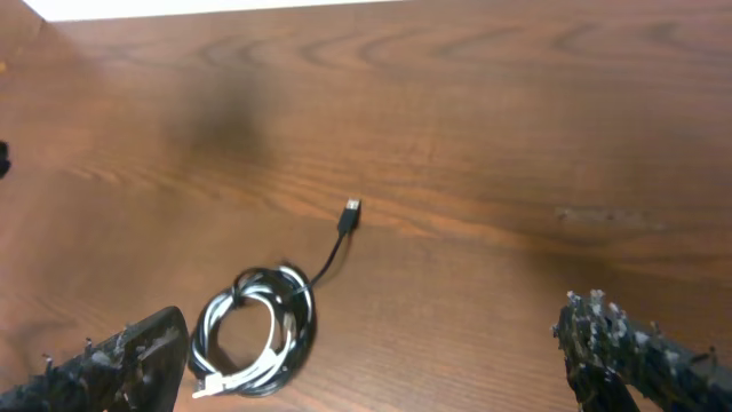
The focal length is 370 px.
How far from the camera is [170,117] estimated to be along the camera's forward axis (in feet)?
1.793

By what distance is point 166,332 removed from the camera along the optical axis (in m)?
0.085

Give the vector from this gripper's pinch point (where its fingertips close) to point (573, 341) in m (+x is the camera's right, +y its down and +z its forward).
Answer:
(0.051, -0.002, -0.006)

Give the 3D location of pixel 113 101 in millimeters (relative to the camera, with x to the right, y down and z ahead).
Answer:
(-410, -170, 606)

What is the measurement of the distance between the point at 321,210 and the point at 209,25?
437 millimetres

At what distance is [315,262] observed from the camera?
1.250 feet

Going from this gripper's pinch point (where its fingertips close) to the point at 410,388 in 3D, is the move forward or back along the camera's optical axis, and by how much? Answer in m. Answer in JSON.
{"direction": "forward", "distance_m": 0.212}

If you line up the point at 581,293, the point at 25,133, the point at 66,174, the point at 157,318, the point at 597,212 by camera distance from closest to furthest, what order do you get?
the point at 157,318 < the point at 581,293 < the point at 597,212 < the point at 66,174 < the point at 25,133

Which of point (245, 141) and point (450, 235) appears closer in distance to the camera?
point (450, 235)

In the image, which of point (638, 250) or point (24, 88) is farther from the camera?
point (24, 88)

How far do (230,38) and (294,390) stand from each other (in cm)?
53.0

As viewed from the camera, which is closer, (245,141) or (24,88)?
(245,141)

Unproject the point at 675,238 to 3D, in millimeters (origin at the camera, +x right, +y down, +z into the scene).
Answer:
(259, 28, 304)

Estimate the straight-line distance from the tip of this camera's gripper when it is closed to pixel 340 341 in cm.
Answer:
26.1

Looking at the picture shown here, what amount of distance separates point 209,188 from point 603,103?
17.84 inches

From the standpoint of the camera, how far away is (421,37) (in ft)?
1.585

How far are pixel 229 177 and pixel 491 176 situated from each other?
12.17 inches

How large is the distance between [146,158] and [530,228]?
0.500 m

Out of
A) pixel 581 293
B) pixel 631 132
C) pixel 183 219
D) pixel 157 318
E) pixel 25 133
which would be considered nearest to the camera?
pixel 157 318

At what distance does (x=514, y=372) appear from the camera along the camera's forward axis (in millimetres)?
293

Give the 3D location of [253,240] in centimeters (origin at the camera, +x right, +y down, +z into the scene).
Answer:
(-12.1, 4.1, 41.3)

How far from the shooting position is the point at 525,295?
31.5 cm

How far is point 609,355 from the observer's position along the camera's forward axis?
76 mm

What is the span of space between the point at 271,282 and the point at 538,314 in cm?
24.3

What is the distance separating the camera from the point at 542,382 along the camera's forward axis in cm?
28.5

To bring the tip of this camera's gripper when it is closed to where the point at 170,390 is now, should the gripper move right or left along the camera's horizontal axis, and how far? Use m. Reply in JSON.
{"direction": "left", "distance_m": 0.045}

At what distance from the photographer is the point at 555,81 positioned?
400 millimetres
